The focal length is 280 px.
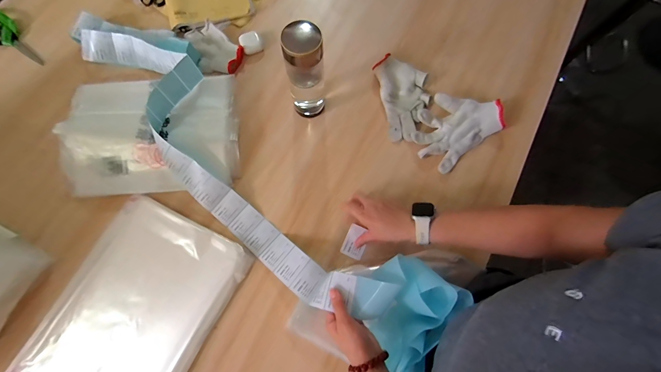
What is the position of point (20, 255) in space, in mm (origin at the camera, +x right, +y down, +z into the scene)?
(-524, 116, 481)

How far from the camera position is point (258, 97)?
59.0cm

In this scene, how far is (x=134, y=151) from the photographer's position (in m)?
0.54

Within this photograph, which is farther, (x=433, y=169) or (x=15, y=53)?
(x=15, y=53)

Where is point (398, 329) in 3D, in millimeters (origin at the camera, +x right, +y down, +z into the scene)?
(110, 231, 460)

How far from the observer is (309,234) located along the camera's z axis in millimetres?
528

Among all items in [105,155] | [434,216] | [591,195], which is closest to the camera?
[434,216]

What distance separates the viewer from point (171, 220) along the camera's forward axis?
0.52 meters

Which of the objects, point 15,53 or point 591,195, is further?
point 591,195

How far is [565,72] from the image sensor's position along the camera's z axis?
4.983ft

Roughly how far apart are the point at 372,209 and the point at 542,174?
122.7 cm

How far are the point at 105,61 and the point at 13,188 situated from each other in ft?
1.00

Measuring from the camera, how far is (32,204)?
534 millimetres

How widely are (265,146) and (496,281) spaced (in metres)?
0.48

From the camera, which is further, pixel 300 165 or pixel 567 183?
pixel 567 183

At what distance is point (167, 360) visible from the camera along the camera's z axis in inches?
18.56

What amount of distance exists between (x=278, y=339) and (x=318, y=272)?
0.13 metres

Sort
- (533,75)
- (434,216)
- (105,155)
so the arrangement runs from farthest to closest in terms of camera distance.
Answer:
1. (533,75)
2. (105,155)
3. (434,216)

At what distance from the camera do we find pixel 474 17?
2.026 ft

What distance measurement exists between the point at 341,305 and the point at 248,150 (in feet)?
1.10

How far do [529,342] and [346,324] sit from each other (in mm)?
238

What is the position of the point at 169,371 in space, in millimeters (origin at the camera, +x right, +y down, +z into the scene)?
(-265, 304, 467)

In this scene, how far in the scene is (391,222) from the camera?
467 millimetres
